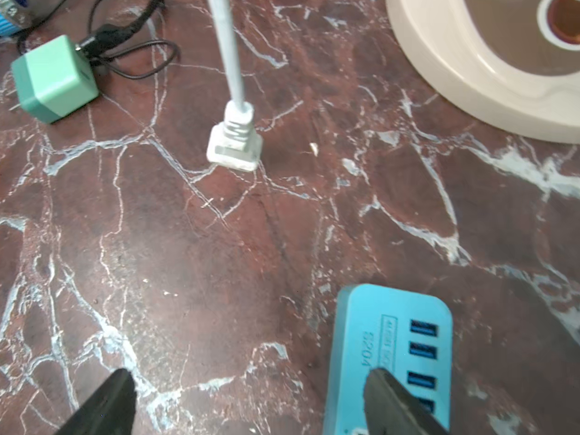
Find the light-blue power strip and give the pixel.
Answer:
[388,366]

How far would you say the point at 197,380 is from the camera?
18.1 centimetres

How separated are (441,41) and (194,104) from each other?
16.5 cm

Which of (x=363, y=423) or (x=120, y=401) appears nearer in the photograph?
(x=120, y=401)

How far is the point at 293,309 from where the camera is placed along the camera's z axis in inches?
7.52

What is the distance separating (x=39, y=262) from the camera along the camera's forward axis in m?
0.19

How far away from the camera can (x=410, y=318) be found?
16.5cm

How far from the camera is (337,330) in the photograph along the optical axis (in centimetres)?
17.5

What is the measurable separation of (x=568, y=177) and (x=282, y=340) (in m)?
0.20

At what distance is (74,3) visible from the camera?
23.4 centimetres

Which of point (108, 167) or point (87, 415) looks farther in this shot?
point (108, 167)

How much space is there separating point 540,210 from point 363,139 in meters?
0.11

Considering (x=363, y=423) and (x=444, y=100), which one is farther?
(x=444, y=100)

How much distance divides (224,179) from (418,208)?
0.12 m

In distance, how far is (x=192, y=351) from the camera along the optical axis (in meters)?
0.18

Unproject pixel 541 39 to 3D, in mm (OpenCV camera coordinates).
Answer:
(143, -96, 199)

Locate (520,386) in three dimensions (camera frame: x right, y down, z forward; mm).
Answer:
(121, 84, 188)

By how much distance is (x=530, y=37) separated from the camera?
199mm
